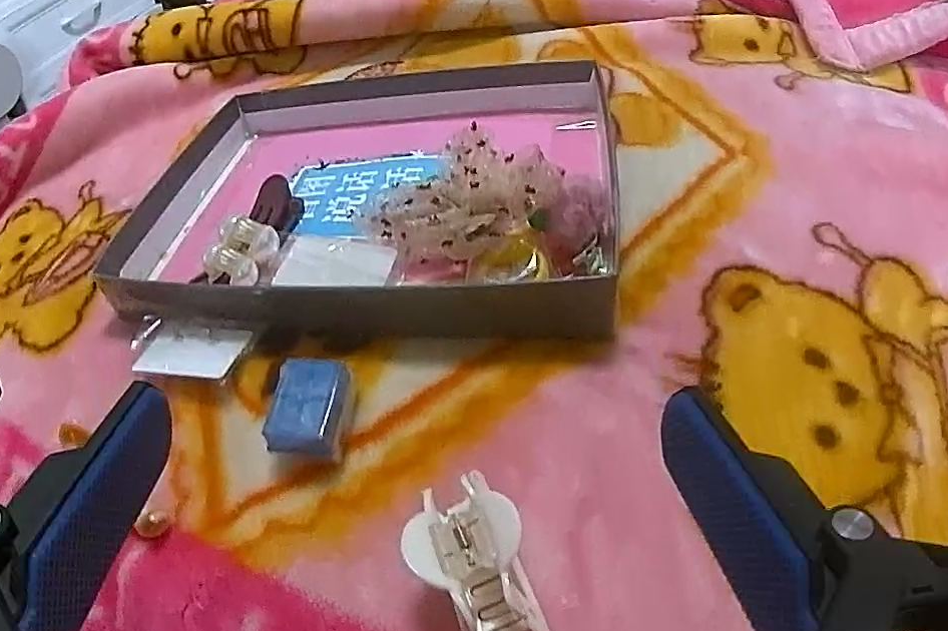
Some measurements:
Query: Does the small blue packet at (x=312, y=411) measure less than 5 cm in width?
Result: Yes.
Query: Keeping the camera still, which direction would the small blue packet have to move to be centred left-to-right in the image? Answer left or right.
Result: Right.
